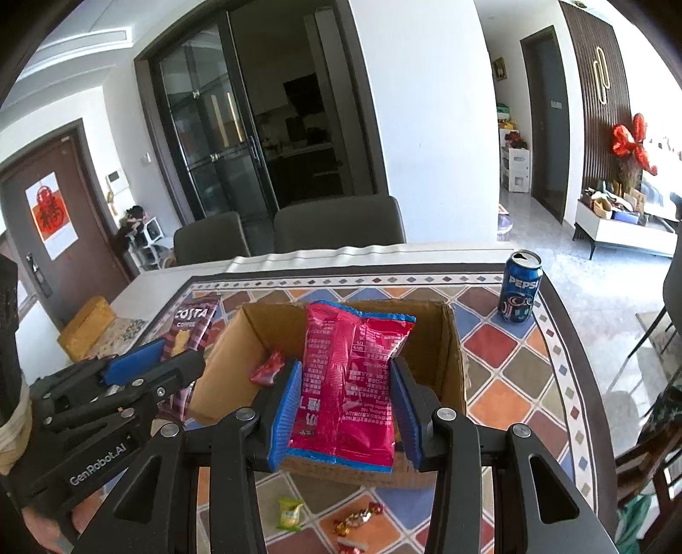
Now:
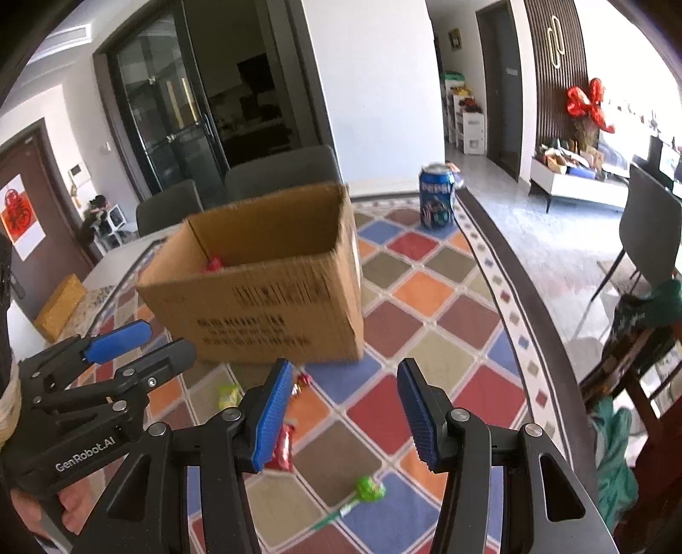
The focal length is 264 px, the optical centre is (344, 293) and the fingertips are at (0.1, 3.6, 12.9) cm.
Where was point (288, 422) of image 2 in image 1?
[358, 546]
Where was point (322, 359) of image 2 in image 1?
[396, 485]
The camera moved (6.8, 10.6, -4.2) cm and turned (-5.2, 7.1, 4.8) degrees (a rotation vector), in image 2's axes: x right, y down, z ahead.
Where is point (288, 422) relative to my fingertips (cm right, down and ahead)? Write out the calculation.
Same point in image 1: (358, 546)
Lens distortion: too large to triangulate
Depth by eye ≈ 24.8 cm
Right of the camera ≈ -5.9 cm
Down from the camera ≈ 13.4 cm
From the fingertips = (right, down, depth) − fingertips = (-5.9, 13.4, 24.8) − (0.1, 3.6, 12.9) = (-6.0, 9.8, 11.9) cm
Between the fingers? no
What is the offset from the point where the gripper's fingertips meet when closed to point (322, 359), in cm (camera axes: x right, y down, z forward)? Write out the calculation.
Same point in image 1: (396, 485)
Lens distortion: too large to triangulate
Depth by eye ≈ 28.2 cm
Right of the camera ≈ -2.5 cm
Down from the camera ≈ 7.2 cm
From the fingertips = (right, down, depth) − fingertips = (-2.5, 7.2, 28.2) − (0.1, 3.6, 12.9) = (-2.6, 3.6, 15.3) cm
Between the fingers? no
